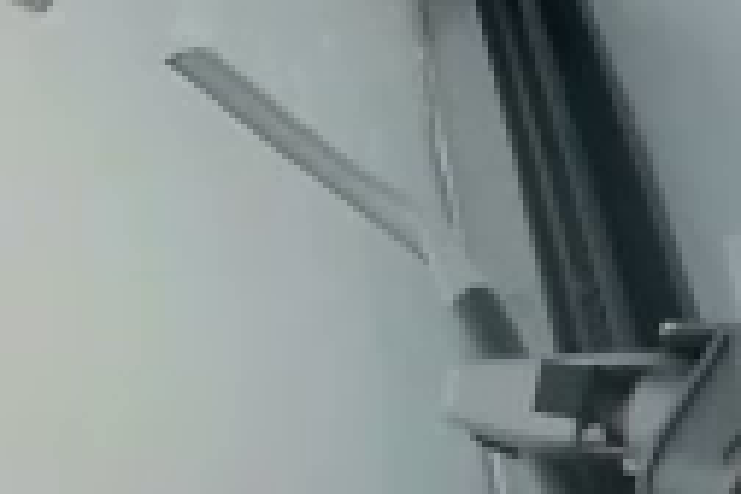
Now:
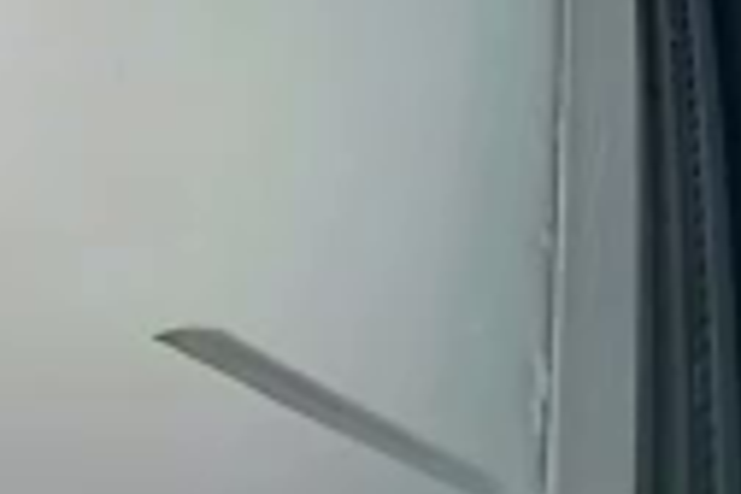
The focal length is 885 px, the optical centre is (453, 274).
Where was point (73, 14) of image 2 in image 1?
out of view
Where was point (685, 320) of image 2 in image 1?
out of view
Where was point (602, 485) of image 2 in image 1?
out of view
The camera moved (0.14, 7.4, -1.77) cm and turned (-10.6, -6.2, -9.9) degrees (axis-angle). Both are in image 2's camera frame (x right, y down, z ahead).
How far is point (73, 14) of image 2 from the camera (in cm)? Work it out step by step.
Same point in image 1: out of view, so can't triangulate
Estimated depth ≈ 23.8 cm
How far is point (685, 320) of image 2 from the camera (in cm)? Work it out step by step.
Same point in image 1: out of view, so can't triangulate
Estimated depth ≈ 43.5 cm
